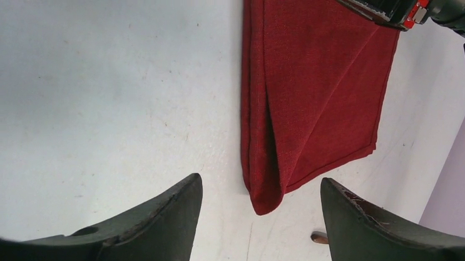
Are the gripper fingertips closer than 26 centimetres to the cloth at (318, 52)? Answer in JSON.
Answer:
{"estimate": true}
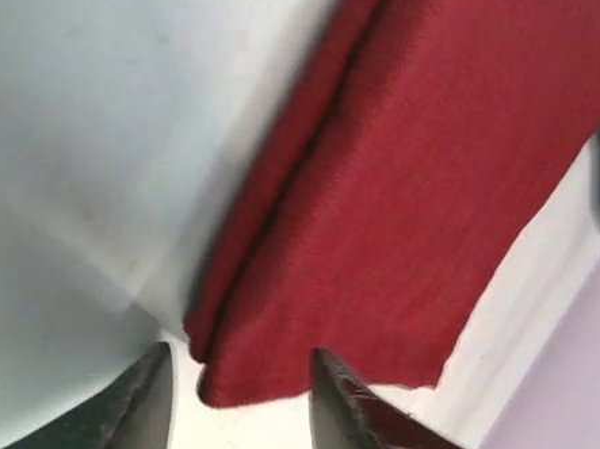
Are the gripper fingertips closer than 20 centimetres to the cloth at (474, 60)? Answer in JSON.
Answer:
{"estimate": true}
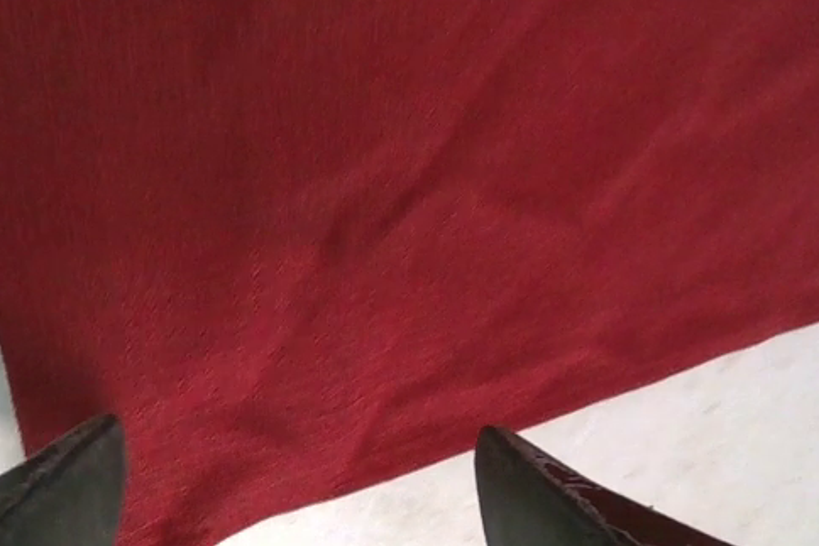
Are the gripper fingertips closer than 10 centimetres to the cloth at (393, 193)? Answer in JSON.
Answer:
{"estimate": true}
